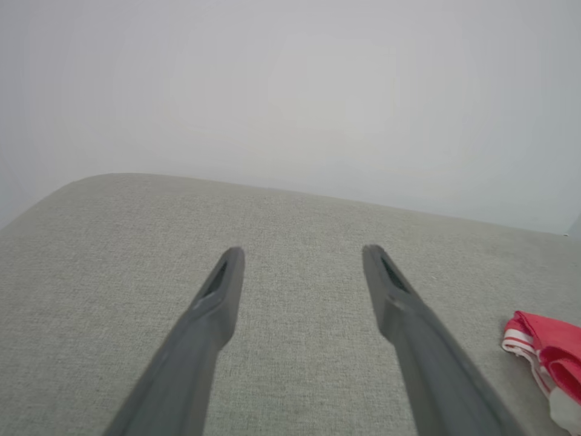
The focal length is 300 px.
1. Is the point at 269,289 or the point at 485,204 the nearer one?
point at 269,289
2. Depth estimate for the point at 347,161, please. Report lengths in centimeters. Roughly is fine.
60
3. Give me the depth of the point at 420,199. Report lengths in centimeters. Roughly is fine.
65
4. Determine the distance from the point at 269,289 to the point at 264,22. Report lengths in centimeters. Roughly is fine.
43
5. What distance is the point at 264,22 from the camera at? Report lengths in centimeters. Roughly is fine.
47
